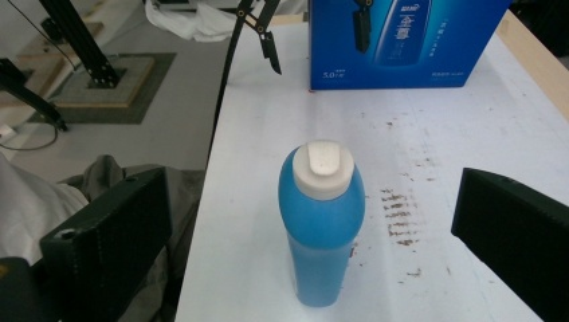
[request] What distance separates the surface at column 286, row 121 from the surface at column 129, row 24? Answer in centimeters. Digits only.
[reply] 210.8
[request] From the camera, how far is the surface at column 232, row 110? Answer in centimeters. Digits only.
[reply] 46.4
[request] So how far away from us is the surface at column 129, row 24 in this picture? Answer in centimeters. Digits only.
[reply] 201.9
